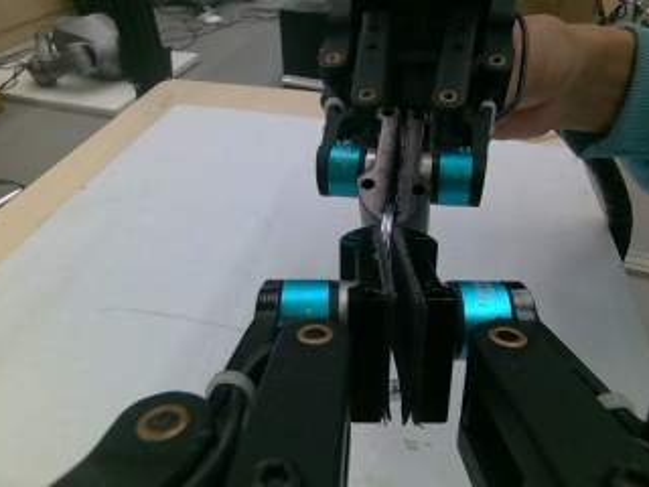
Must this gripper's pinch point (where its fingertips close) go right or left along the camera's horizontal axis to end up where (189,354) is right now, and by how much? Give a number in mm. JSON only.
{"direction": "left", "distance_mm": 106}

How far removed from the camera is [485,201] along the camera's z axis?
1.415ft

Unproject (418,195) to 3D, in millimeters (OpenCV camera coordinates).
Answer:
(26, -13, 122)

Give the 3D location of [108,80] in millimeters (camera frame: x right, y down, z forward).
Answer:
(-1052, -798, 2165)

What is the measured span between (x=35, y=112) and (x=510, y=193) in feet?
7.33

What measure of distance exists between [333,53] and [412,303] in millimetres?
108

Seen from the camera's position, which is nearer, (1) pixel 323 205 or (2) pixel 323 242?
(2) pixel 323 242

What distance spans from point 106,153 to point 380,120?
1.589 ft

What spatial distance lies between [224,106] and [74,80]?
1.99 m

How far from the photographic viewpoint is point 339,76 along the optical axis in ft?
0.49

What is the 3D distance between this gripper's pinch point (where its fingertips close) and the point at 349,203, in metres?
0.32

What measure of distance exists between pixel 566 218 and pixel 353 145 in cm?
35.3

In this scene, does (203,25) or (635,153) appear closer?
(635,153)

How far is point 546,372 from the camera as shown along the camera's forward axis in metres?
0.06

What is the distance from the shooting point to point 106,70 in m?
2.11

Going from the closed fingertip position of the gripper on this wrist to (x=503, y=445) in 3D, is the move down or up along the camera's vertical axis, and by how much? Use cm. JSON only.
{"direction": "down", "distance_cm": 2.1}

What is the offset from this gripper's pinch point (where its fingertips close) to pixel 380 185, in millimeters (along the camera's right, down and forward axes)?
(1, -22, 11)

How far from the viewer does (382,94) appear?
0.14 meters

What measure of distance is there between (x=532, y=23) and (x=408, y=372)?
0.18 meters

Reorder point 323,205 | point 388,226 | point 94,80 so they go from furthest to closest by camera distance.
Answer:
point 94,80
point 323,205
point 388,226

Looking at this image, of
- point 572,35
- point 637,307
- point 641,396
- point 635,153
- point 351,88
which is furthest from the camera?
point 637,307

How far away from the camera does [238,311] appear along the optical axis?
327 millimetres

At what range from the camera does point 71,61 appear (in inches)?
81.98

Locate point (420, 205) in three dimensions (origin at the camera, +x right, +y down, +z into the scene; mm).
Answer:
(27, -10, 120)

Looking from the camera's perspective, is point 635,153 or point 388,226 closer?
point 388,226

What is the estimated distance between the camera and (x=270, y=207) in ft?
1.38

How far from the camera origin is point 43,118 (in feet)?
6.45
